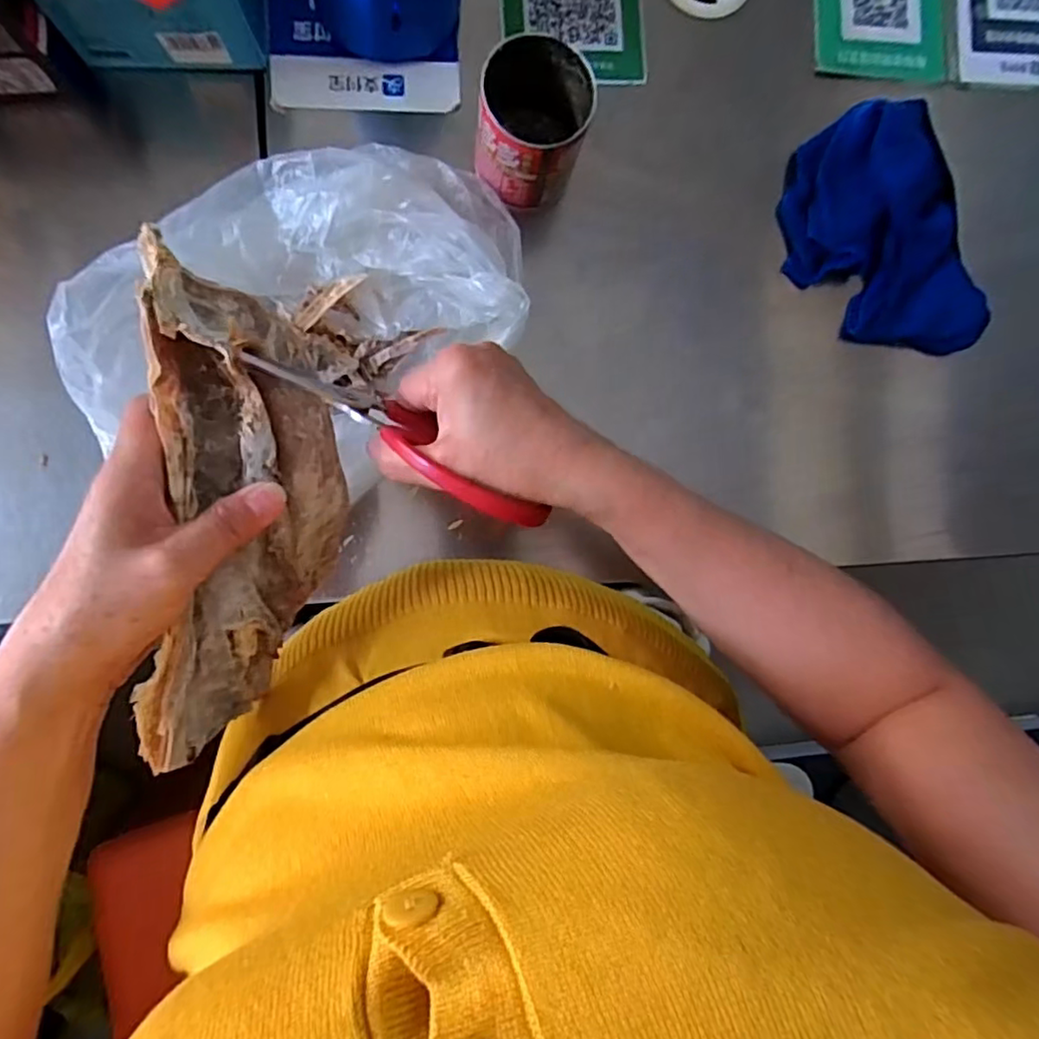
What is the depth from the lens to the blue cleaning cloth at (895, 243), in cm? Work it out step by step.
Edges: (883, 99), (883, 346)
True size parallel to the image plane ≈ 17.0 cm
Size in pixels = 346 - 99 = 247 px
Focal length ≈ 630 px
Distance from the camera = focal length · true size / size in pixels = 630 · 17.0 / 247 = 43.4 cm
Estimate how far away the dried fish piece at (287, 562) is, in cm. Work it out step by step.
Edges: (160, 234), (150, 770)
True size parallel to the image plane ≈ 24.7 cm
Size in pixels = √((160 - 150)² + (770 - 234)²) = 536 px
Distance from the camera = focal length · true size / size in pixels = 630 · 24.7 / 536 = 29.0 cm
